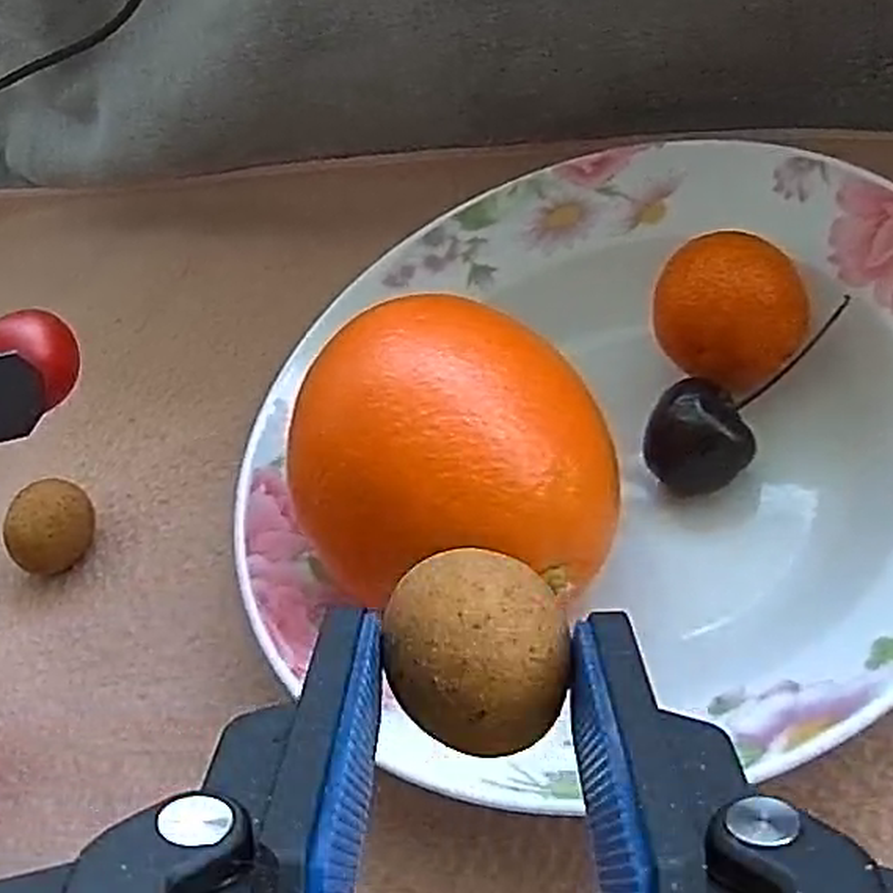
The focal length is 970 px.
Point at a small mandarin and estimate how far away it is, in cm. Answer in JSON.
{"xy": [728, 306], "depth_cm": 20.8}
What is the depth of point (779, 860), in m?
0.07
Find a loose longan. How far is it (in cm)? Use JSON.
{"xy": [51, 526], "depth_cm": 26.0}
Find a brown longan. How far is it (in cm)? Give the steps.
Pixel: (477, 670)
Edges: (474, 548), (474, 755)
Size in the image = 755 − 548 = 207 px
Real size ≈ 2.6 cm
Distance = focal length × real size / size in the image = 970 × 2.6 / 207 = 12.2 cm
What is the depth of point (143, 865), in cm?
7.0
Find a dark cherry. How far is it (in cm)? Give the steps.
Pixel: (697, 432)
Edges: (656, 478), (734, 401)
Size in the image = √((734 − 656)² + (478 − 401)²) = 110 px
Real size ≈ 2.4 cm
Distance = focal length × real size / size in the image = 970 × 2.4 / 110 = 21.2 cm
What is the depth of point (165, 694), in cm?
23.0
